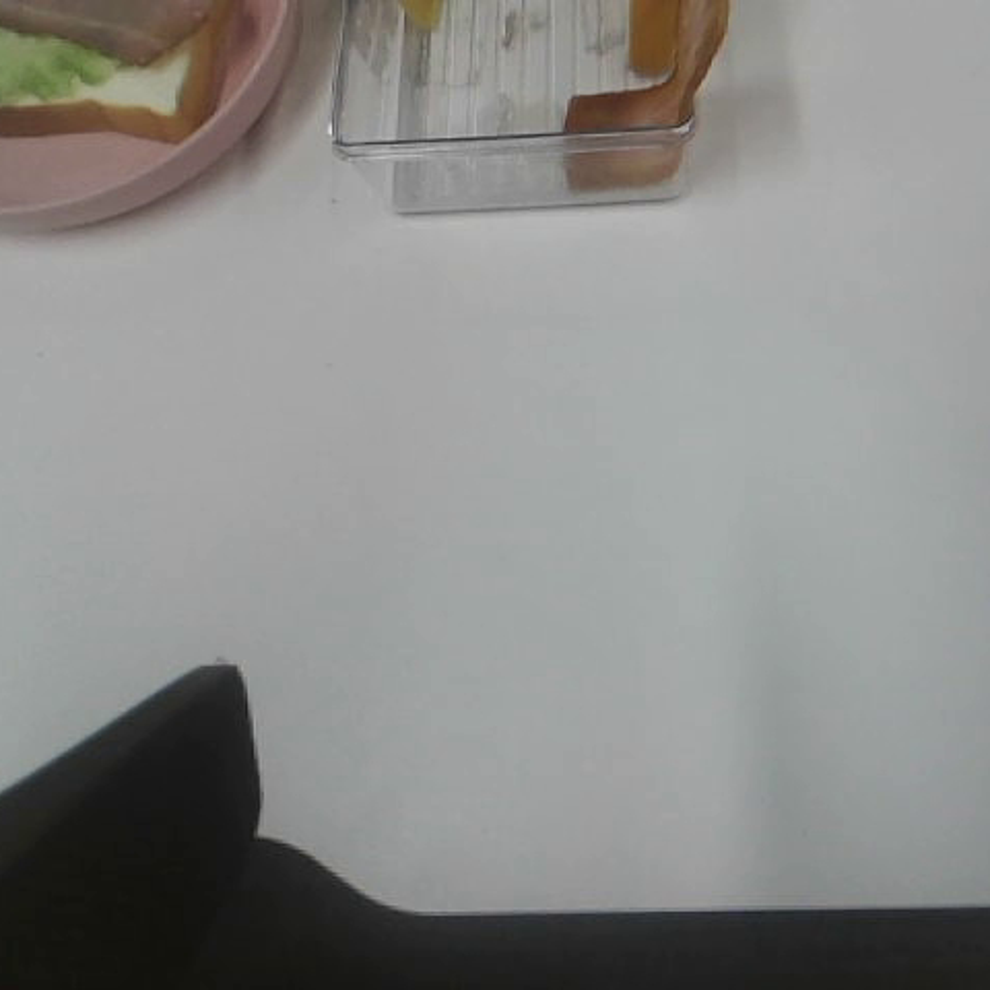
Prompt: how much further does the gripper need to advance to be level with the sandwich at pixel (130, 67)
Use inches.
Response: 13.6

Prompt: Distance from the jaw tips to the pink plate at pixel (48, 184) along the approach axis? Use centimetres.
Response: 33.7

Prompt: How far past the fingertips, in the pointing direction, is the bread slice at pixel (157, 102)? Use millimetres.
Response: 337

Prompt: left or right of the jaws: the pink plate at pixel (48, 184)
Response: left

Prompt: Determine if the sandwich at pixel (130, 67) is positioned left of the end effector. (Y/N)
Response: Y

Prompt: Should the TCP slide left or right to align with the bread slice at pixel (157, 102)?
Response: left

